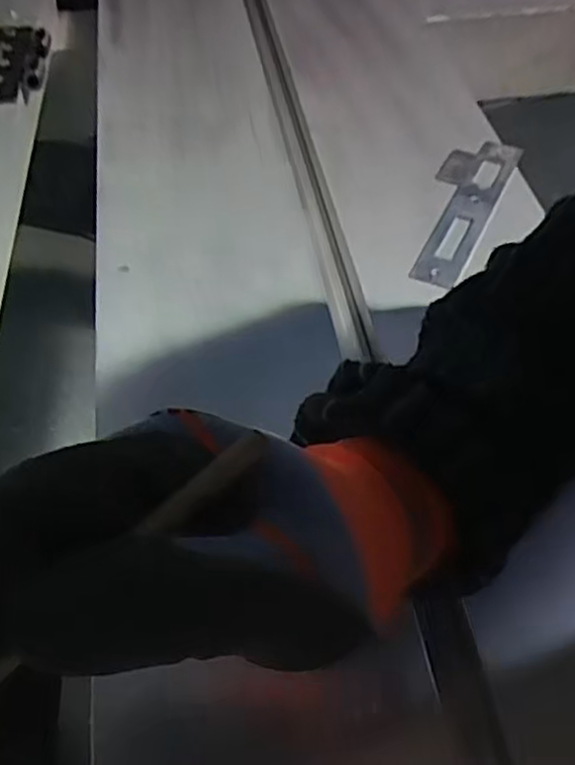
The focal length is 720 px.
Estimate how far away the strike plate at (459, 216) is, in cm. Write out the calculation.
Opposite edges: (493, 141), (422, 283)
Physical span ~ 11.6 cm
Apparent span = sqrt((493 - 422)**2 + (283 - 141)**2) = 159 px
Distance = focal length * physical span / apparent span = 720 * 11.6 / 159 = 52.5 cm
